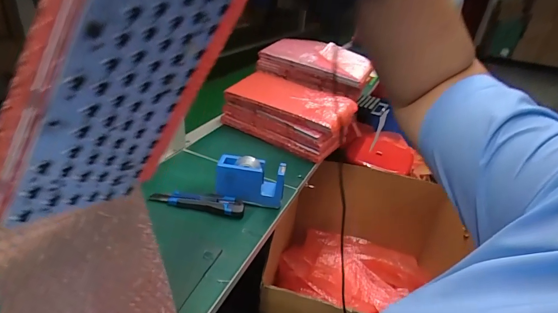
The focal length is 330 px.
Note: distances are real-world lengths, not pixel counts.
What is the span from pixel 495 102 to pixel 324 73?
673mm

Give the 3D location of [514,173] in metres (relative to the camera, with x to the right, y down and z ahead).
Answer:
(0.190, 0.014, 0.266)

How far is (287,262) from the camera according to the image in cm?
113.0

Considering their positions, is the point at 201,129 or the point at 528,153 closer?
the point at 528,153

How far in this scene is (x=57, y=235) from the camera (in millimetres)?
298

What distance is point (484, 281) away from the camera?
8.96 inches

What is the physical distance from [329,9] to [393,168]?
1.238 metres

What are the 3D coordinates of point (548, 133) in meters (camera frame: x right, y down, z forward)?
(0.219, -0.019, 0.268)

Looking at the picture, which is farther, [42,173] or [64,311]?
[64,311]

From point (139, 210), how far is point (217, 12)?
235mm

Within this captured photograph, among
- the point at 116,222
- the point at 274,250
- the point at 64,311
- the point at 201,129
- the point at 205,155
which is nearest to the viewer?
the point at 64,311

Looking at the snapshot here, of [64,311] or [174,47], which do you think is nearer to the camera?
[174,47]

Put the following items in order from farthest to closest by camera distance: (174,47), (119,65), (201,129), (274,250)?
(274,250) → (201,129) → (174,47) → (119,65)

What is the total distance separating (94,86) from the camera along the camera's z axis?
0.223 metres

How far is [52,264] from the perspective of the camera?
0.290 m

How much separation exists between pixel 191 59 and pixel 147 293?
0.260 metres

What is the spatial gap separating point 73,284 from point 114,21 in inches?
9.51

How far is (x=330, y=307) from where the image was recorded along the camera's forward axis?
644 mm

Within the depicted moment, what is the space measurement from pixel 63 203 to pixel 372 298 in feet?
3.373

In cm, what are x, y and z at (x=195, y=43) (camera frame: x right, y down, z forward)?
(-7.0, -9.5, 27.7)

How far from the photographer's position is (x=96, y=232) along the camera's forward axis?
0.331 m

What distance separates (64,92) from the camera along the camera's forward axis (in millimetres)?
209

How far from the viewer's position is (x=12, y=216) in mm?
243
